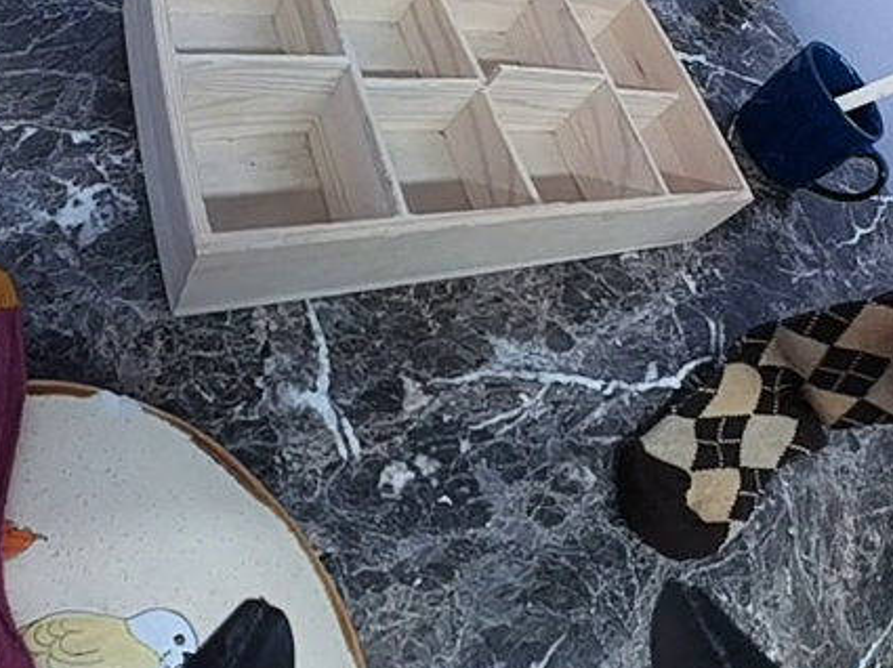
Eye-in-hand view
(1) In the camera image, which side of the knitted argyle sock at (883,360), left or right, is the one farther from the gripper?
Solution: Right.
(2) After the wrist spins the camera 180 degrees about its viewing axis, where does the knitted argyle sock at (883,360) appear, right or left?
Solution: Left.
